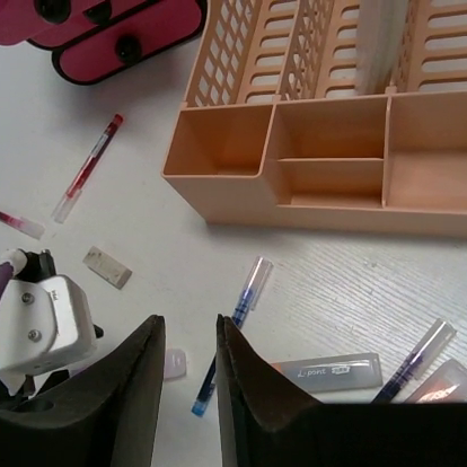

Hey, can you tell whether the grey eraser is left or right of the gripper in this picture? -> left
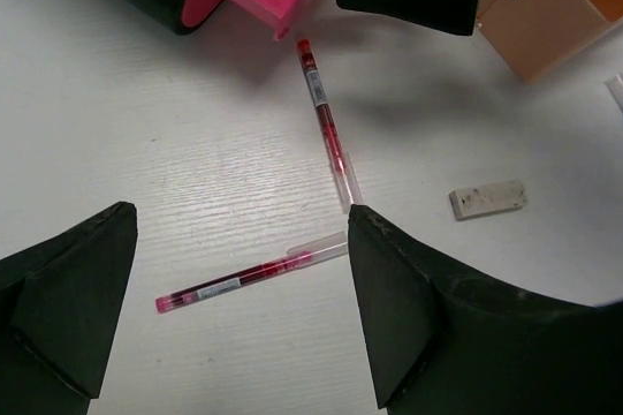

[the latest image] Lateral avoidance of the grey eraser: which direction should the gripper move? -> left
